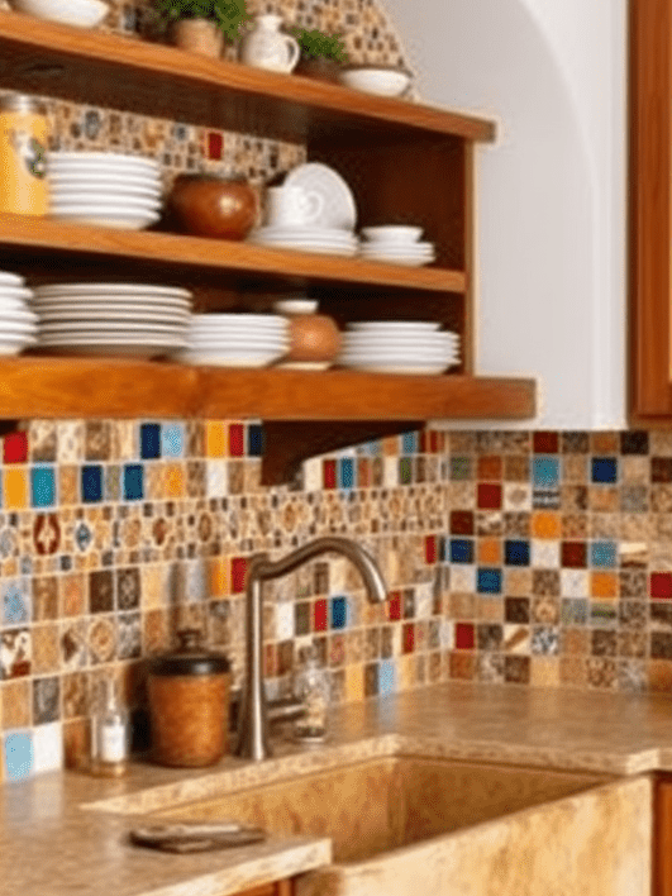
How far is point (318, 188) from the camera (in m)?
3.936
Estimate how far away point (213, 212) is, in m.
3.445
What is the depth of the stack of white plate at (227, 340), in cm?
337.3
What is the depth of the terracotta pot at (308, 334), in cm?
362.5
